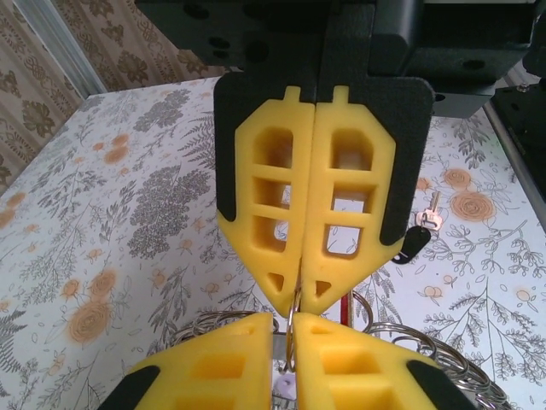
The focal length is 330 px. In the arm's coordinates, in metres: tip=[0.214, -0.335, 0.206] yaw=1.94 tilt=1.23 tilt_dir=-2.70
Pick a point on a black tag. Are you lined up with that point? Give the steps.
Black tag: at (418, 237)
Going straight down, the gripper lands at: (282, 327)
Offset right in the picture ≈ 0.094 m
Offset up in the picture ≈ 0.158 m
Picture right, in the arm's axes = (cos(yaw), sin(yaw)) = (cos(1.94), sin(1.94)) = (-0.361, 0.933)
Picture up, in the arm's axes = (-sin(yaw), cos(yaw)) = (-0.933, -0.361)
Move = offset right × picture right + offset up × picture up = 0.094 × (-0.361, 0.933) + 0.158 × (-0.933, -0.361) = (-0.181, 0.031) m
New position = tip + move = (0.214, -0.335) + (-0.181, 0.031) = (0.033, -0.304) m
Length of the move = √((-0.181)² + 0.031²) = 0.184 m
Lined up (within 0.02 m)? 0.184 ≥ 0.02, so no
